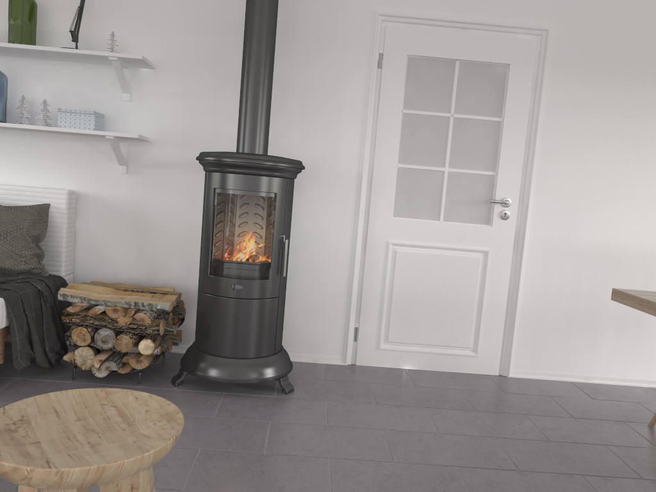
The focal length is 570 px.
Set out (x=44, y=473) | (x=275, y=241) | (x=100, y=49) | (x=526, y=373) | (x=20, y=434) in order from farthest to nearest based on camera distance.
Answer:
(x=526, y=373) > (x=100, y=49) > (x=275, y=241) > (x=20, y=434) > (x=44, y=473)

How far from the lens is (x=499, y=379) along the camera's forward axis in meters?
3.40

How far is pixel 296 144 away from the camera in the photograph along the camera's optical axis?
3306mm

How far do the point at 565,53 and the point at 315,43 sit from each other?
57.1 inches

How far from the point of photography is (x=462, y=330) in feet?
11.3

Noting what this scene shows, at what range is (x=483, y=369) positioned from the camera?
347cm

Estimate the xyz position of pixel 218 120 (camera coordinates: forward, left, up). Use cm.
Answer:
(328, 63, 72)

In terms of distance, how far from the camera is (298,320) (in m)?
3.41

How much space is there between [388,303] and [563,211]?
1.18 metres

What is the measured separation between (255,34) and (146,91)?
830mm

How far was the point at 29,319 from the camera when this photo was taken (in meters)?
2.74

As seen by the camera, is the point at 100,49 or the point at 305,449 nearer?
the point at 305,449

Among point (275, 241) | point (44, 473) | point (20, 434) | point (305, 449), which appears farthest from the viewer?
point (275, 241)

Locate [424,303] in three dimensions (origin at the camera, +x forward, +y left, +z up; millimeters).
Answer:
(3420, -580, -349)

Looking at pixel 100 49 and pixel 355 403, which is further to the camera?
pixel 100 49

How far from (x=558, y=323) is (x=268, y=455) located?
2.08m

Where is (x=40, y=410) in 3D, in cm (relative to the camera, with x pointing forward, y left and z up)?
(135, 68, -39)

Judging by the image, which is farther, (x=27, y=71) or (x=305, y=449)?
(x=27, y=71)

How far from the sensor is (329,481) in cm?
205

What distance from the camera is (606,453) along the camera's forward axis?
2.48 m

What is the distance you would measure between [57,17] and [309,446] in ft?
8.87

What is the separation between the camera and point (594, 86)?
3.31 meters

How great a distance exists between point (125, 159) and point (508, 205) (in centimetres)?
225
